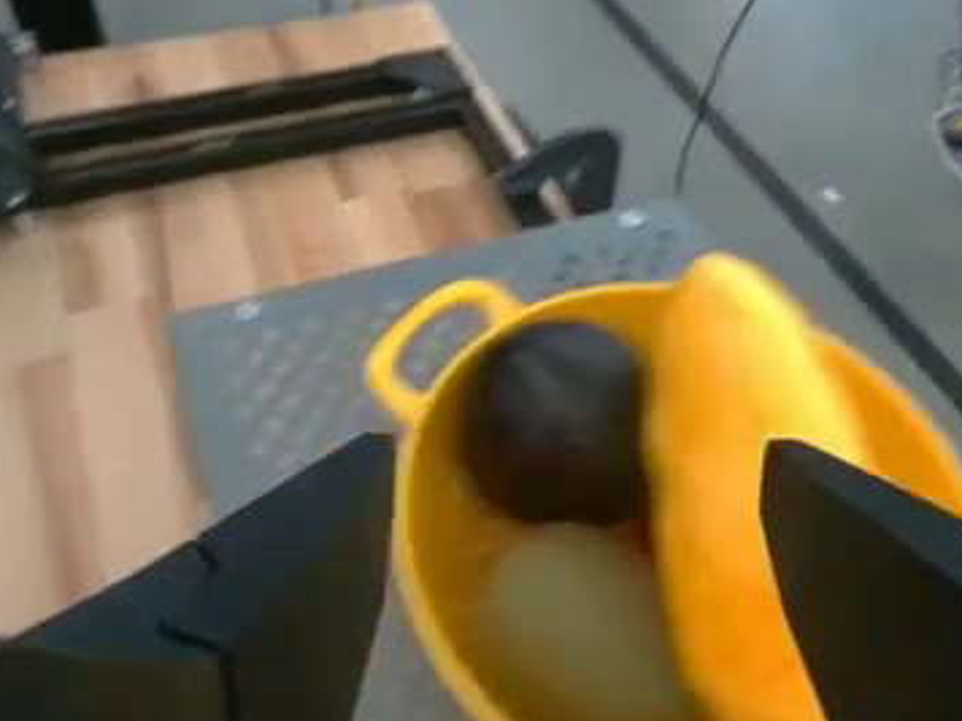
To line up with the yellow-orange oblong fruit seen at [725, 463], the gripper should sidestep right.
Moving the dark near-black round fruit seen at [558, 428] over to the yellow-orange oblong fruit seen at [725, 463] requires a horizontal shift in the frame to the right.
The way the dark near-black round fruit seen at [558, 428] must go, vertically in the frame, to land at the pale olive-green oval fruit seen at [590, 611] is down.
